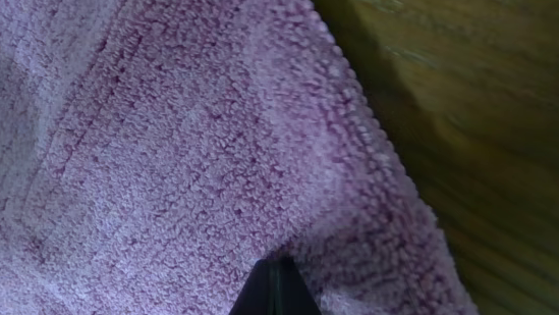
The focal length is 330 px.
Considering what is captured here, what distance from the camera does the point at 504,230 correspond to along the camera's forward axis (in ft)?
0.221

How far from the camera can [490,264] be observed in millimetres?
70

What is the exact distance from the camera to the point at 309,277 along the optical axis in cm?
8.4

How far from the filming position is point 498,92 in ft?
0.203

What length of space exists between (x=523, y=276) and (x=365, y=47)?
0.057 metres

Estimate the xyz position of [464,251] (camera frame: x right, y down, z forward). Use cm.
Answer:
(4.0, 2.0, 7.1)

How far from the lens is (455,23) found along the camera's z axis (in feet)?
0.203

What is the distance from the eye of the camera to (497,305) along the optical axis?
72 mm

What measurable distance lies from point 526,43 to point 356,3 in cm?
3.1

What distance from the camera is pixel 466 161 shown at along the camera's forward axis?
67 millimetres

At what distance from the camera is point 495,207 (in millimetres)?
67

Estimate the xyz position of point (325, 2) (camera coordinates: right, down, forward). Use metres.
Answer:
(0.010, -0.032, 0.070)

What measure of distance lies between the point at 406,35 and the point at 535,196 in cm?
3.9

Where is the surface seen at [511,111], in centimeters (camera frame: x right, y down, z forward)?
(4.3, -0.8, 6.2)

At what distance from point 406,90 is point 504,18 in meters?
0.020

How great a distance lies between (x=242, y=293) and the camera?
71 millimetres

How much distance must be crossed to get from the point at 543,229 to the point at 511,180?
1.1 centimetres
